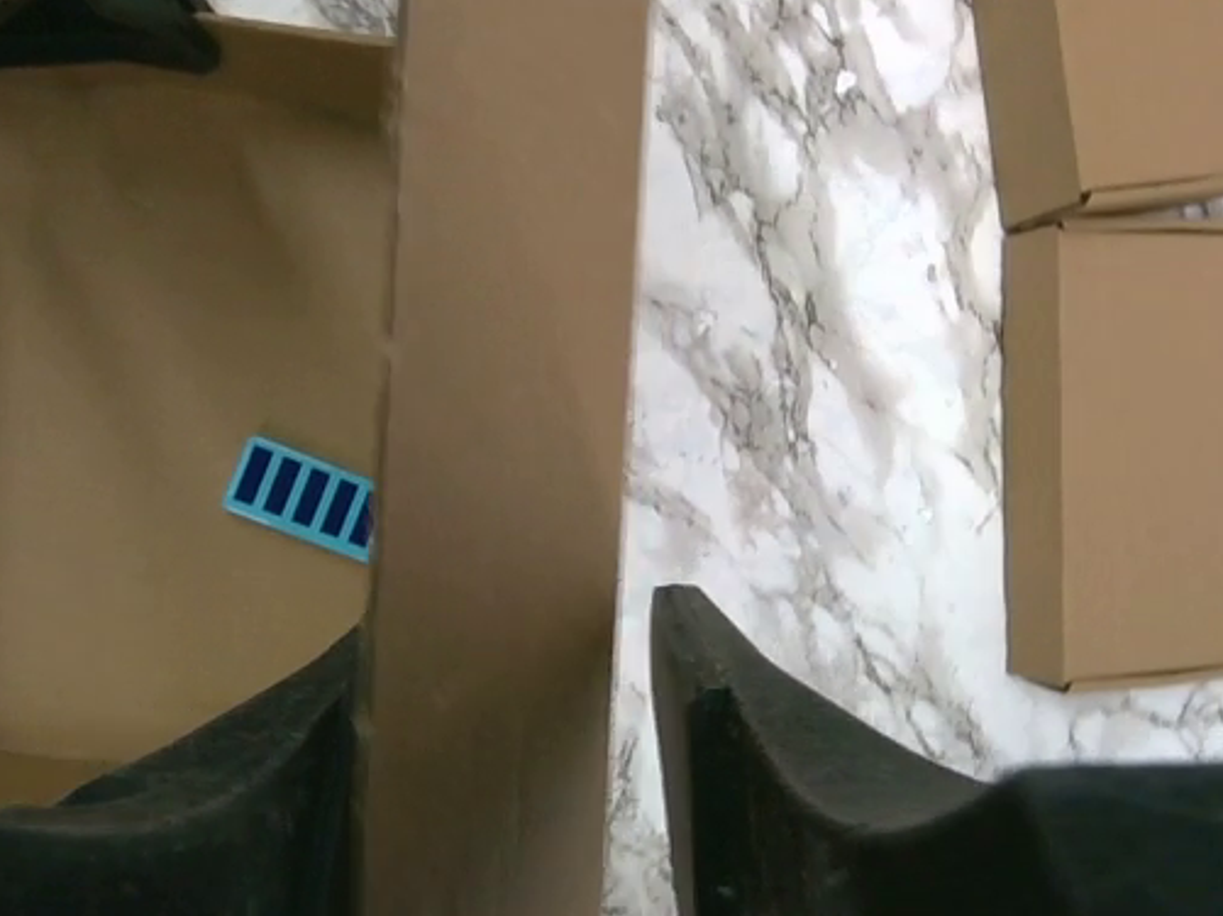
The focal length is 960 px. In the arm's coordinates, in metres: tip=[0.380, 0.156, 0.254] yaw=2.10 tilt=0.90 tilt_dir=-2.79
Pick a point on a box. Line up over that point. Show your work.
Box: at (1155, 335)
Going straight down, the gripper lands at: (544, 598)
Error right in the picture ~ 0.306 m
Error up in the picture ~ 0.079 m
Picture right, in the arm's axes = (cos(yaw), sin(yaw)) = (cos(2.10), sin(2.10)) = (-0.505, 0.863)
Picture up, in the arm's axes = (-sin(yaw), cos(yaw)) = (-0.863, -0.505)
Move = error right * picture right + error up * picture up = 0.306 * (-0.505, 0.863) + 0.079 * (-0.863, -0.505) = (-0.223, 0.224) m
New position = tip + move = (0.380, 0.156) + (-0.223, 0.224) = (0.157, 0.380) m
Distance to move = sqrt((-0.223)**2 + 0.224**2) = 0.316 m
Lined up to begin with (within 0.02 m)? 0.316 >= 0.02, so no
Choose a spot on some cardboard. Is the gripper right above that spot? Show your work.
Cardboard: at (347, 250)
Going straight down, the gripper lands at: (544, 598)
Error right in the picture ~ -0.032 m
Error up in the picture ~ 0.104 m
Picture right, in the arm's axes = (cos(yaw), sin(yaw)) = (cos(2.10), sin(2.10)) = (-0.505, 0.863)
Picture up, in the arm's axes = (-sin(yaw), cos(yaw)) = (-0.863, -0.505)
Move = error right * picture right + error up * picture up = -0.032 * (-0.505, 0.863) + 0.104 * (-0.863, -0.505) = (-0.074, -0.080) m
New position = tip + move = (0.380, 0.156) + (-0.074, -0.080) = (0.306, 0.076) m
Distance to move = sqrt((-0.074)**2 + (-0.080)**2) = 0.109 m
Lined up (within 0.02 m)? 0.109 >= 0.02, so no
